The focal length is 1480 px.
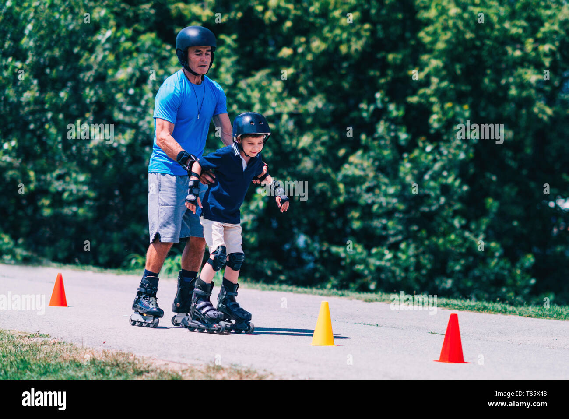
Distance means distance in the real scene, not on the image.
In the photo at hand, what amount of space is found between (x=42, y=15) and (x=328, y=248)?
8.01m

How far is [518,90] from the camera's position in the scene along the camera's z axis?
96.4 ft

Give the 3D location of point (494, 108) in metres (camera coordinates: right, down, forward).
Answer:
(4.29, -2.06, 30.27)

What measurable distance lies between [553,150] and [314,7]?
615 centimetres

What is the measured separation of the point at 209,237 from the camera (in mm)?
12555

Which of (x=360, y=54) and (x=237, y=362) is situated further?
(x=360, y=54)

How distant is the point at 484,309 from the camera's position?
18172mm

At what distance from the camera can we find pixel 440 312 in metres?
17.7

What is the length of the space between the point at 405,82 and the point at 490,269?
17.7 ft

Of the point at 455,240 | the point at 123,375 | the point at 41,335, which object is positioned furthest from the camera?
the point at 455,240

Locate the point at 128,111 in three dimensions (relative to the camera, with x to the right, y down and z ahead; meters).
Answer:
(-3.30, -2.07, 31.37)

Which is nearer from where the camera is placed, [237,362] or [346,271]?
[237,362]

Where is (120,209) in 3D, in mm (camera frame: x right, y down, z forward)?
(-3604, 10, 32562)

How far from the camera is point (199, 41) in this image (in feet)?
41.8

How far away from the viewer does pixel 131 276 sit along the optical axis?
25375mm

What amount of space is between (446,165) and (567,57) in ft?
12.1

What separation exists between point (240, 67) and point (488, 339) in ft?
68.0

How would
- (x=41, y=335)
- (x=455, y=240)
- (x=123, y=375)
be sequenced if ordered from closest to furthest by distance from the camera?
(x=123, y=375), (x=41, y=335), (x=455, y=240)

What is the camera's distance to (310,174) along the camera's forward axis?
31.3 metres

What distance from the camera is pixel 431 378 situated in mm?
9211

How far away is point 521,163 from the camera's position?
3384cm

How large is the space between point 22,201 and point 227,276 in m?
21.3

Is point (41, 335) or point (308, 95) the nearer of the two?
point (41, 335)
